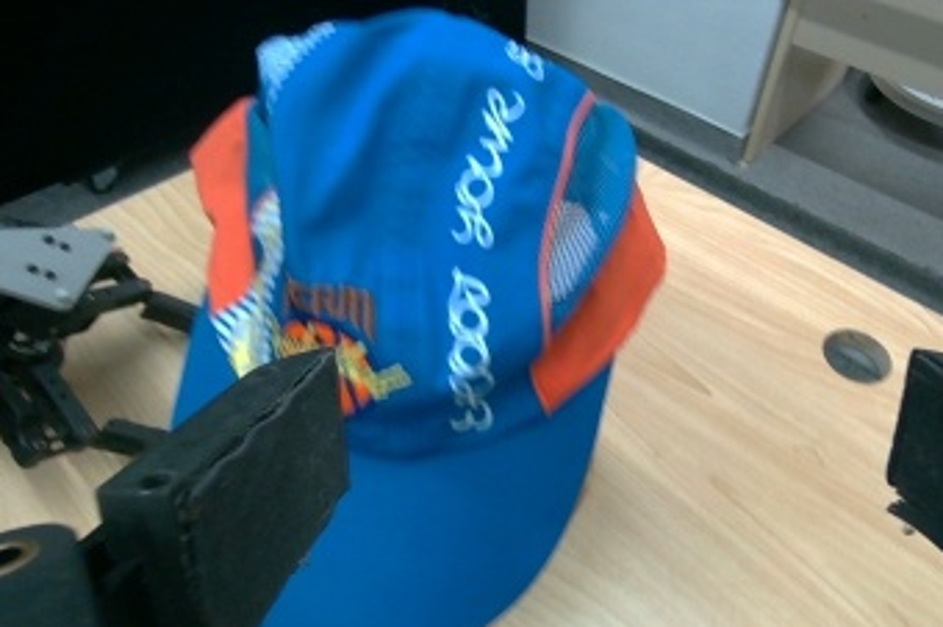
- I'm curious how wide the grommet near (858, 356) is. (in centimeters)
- 4.9 centimeters
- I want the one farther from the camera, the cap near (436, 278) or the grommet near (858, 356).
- the grommet
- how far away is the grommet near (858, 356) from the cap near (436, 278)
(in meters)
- 0.368 meters
